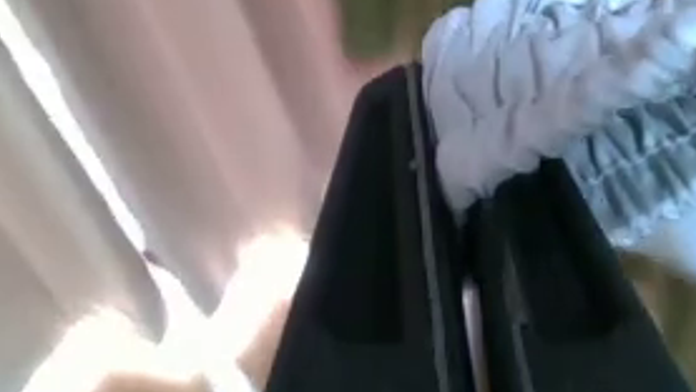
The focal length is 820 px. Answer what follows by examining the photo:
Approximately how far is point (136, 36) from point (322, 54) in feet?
0.617

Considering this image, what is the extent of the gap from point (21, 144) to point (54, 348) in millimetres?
355

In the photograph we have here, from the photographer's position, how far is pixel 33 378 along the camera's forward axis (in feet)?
3.534

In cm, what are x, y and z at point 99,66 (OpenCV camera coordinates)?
(-24.0, -12.7, 80.1)

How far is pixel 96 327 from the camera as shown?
108.6 cm

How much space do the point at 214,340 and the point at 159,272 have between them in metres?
0.134

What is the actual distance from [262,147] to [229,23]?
18.4cm

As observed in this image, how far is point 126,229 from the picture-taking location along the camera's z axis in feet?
3.101

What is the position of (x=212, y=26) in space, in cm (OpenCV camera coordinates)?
(-13.4, -16.9, 81.5)

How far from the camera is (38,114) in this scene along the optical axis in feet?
2.627

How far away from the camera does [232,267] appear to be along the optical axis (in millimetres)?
1083

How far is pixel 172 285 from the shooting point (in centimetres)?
103.8

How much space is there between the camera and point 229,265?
1076mm

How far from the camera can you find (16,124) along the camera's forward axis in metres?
0.801

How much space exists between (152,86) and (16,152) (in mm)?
147

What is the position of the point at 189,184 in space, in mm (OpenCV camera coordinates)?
(-181, -15, 962)

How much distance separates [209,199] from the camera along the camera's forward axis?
998 mm
